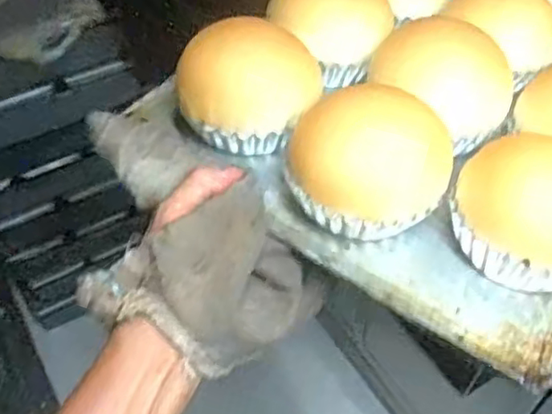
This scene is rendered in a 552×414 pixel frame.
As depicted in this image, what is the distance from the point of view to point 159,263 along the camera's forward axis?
35.4 cm

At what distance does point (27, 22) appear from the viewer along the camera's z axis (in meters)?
1.053

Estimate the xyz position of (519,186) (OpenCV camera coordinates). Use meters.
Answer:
(0.141, -0.012, 0.366)

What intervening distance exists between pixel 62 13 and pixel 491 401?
1.019 metres

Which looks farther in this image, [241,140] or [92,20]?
[92,20]

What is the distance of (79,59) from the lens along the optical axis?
3.612 feet

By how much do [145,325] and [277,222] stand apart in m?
0.102

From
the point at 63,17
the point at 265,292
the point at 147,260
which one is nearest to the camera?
the point at 147,260

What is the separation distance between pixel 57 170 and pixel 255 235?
0.955 meters

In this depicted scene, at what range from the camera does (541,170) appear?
365mm

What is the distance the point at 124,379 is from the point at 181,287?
61 mm

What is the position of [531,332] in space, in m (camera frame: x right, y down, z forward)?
(0.143, 0.070, 0.349)

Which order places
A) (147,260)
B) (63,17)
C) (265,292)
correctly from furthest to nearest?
(63,17) > (265,292) > (147,260)

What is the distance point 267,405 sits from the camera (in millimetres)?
1289

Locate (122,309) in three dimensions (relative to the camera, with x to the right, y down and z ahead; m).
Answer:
(-0.086, 0.057, 0.357)

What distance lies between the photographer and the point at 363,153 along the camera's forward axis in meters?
0.373

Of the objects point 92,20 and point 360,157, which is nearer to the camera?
point 360,157

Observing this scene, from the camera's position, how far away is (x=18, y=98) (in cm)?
108.8

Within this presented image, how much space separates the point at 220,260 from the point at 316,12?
0.214 meters

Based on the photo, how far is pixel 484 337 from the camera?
1.135 ft

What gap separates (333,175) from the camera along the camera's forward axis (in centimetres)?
36.8

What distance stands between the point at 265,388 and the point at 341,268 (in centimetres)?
98.5
